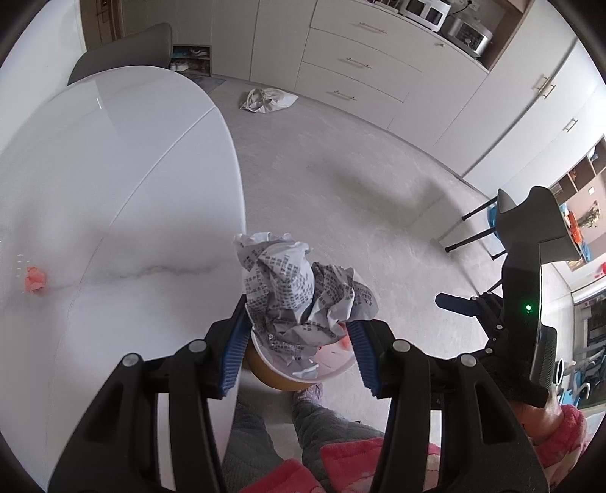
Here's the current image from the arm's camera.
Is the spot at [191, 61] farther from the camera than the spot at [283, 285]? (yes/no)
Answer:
Yes
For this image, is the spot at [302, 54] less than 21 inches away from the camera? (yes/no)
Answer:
No
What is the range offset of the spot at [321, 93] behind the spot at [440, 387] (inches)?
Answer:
Behind the spot at [440, 387], at a greater camera distance, sits the spot at [321, 93], by 57.9 inches.
